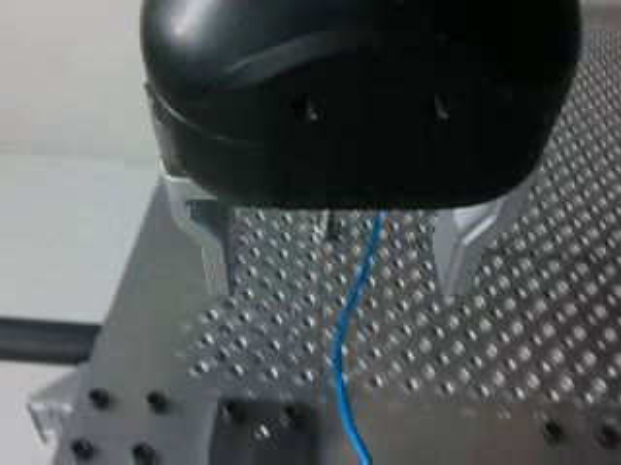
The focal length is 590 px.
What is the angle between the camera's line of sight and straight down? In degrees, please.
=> approximately 49°
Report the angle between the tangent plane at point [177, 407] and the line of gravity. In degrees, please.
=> approximately 90°
